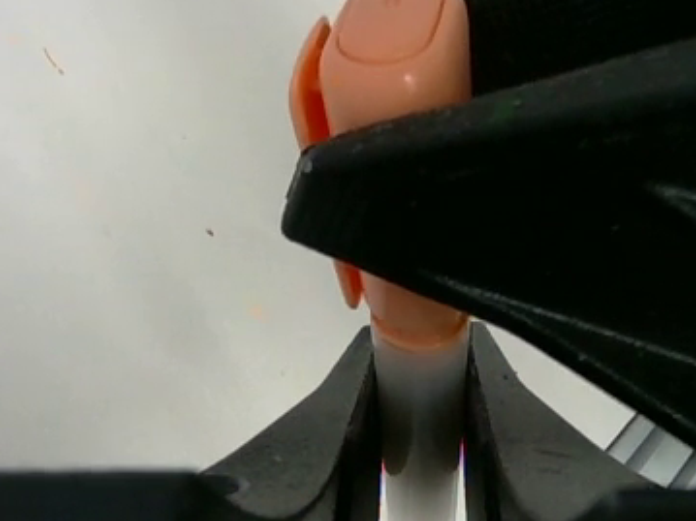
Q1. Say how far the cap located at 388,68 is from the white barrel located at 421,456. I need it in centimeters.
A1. ~7 centimeters

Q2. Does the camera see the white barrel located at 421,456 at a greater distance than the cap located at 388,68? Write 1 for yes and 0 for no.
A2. 1

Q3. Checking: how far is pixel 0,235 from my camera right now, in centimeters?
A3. About 30 centimeters from the camera.

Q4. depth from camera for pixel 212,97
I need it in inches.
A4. Somewhere near 14 inches.

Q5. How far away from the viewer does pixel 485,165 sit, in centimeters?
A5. Somewhere near 7 centimeters.

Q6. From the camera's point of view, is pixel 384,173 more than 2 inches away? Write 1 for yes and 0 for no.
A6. 1

